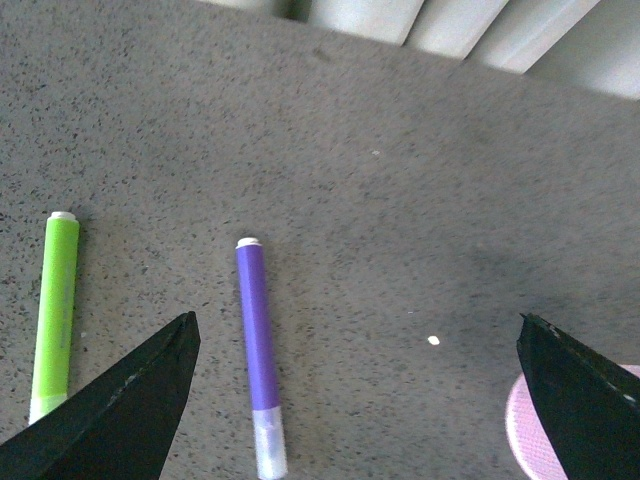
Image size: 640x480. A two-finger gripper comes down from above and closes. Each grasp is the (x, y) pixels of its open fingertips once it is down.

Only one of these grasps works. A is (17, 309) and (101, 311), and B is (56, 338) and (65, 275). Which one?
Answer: A

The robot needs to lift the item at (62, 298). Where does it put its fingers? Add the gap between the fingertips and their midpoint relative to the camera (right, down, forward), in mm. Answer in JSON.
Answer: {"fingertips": [[22, 311], [96, 307]], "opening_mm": 36, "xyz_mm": [-141, 35, 215]}

